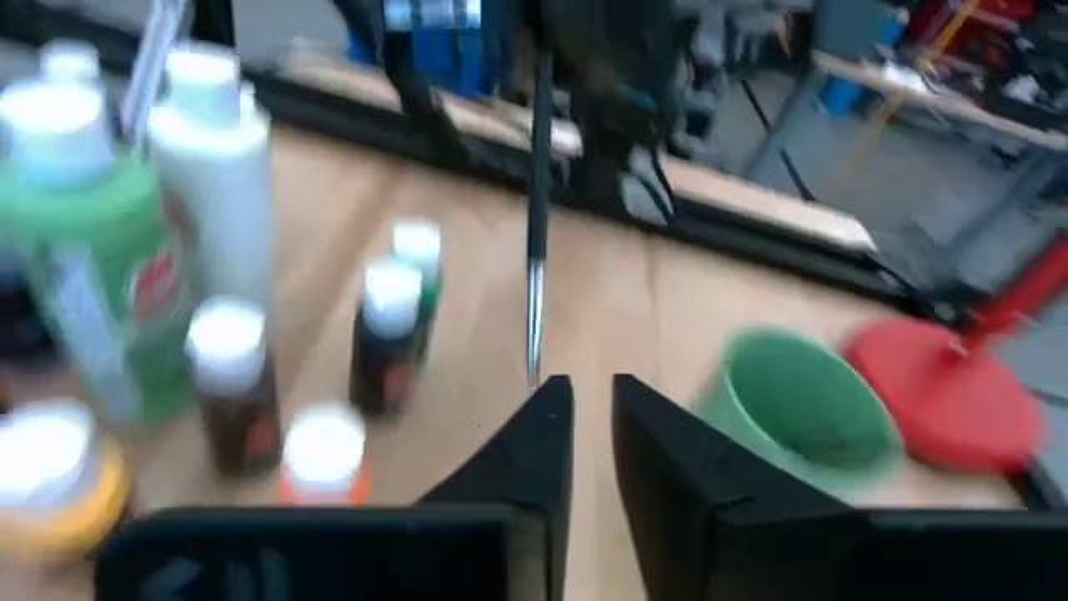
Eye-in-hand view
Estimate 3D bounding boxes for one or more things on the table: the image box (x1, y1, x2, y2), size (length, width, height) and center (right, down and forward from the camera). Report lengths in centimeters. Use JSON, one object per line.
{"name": "small brown bottle", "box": [349, 257, 426, 416], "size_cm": [3.4, 2.8, 10.1], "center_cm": [-7.7, 2.8, 28.4]}

